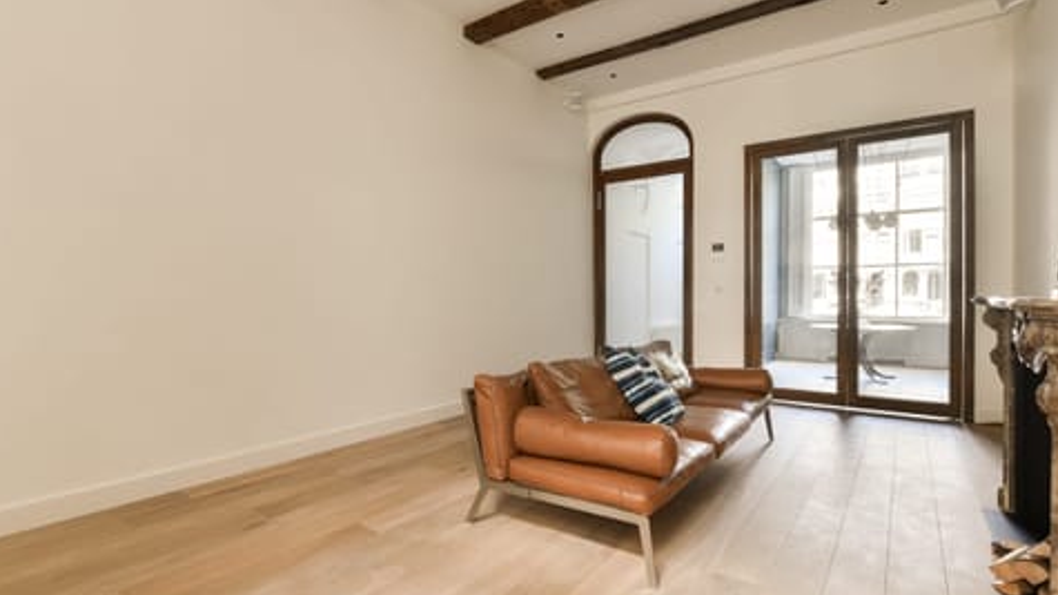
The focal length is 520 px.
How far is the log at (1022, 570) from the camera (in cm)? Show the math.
Endpoints: (990, 569), (1048, 573)
Real size ≈ 20.4 cm
Apparent size = √((1048 − 990)² + (573 − 569)²) = 58 px
Distance = focal length × real size ÷ apparent size = 520 × 20.4 ÷ 58 = 182.9 cm
